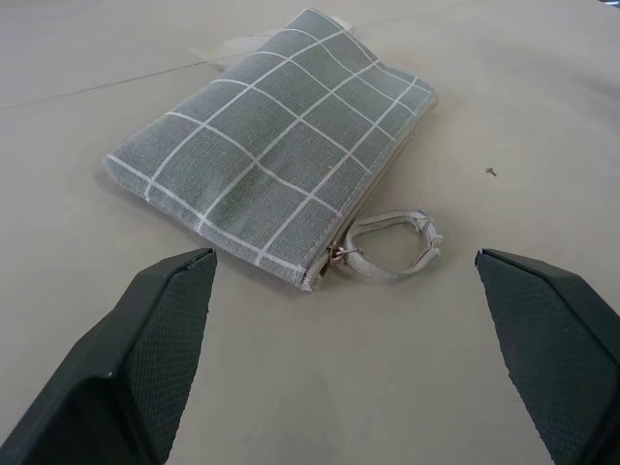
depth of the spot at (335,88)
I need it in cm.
24 cm
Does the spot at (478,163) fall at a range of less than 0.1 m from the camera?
no
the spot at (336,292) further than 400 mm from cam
no
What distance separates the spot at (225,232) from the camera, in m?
0.17 m
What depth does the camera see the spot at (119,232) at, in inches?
7 in
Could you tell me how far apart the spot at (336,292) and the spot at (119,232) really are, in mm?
107 mm
